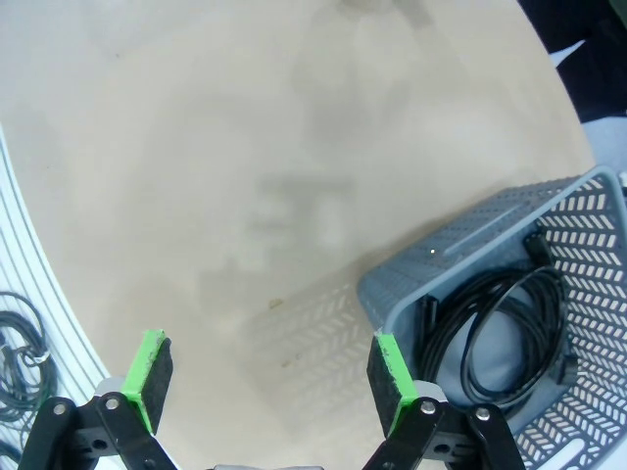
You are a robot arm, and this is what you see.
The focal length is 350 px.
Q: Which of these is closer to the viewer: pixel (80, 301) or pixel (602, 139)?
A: pixel (80, 301)
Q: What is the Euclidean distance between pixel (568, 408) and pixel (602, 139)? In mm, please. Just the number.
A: 1544
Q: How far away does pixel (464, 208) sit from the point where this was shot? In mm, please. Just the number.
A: 320
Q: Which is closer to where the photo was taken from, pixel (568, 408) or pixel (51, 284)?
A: pixel (568, 408)
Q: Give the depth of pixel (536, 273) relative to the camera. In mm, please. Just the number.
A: 293
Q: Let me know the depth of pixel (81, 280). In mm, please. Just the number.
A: 293
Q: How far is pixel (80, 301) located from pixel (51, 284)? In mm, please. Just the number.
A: 210
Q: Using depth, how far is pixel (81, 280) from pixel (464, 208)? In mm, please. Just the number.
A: 376
